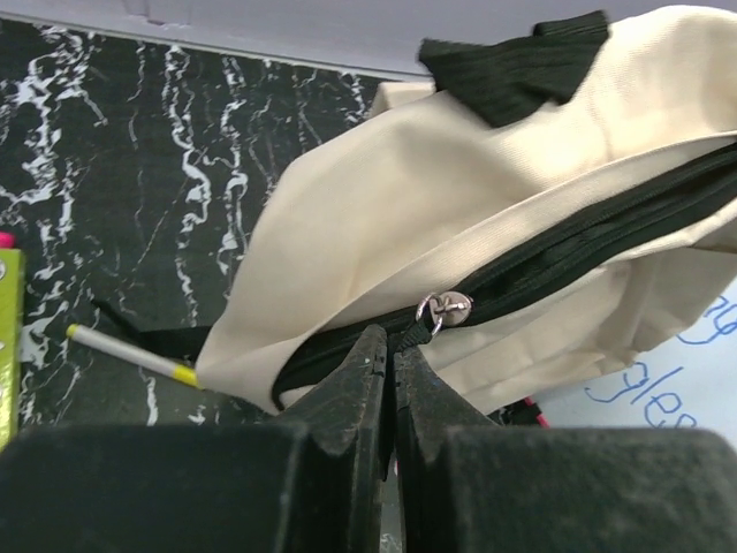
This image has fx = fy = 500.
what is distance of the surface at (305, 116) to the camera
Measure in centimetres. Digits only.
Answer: 61.4
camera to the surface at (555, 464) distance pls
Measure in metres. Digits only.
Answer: 0.031
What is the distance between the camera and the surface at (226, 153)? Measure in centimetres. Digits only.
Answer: 55.7
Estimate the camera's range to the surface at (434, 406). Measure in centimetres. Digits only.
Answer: 8.7
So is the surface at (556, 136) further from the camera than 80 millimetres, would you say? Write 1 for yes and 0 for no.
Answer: 1
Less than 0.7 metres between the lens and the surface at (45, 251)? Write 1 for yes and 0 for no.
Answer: 1
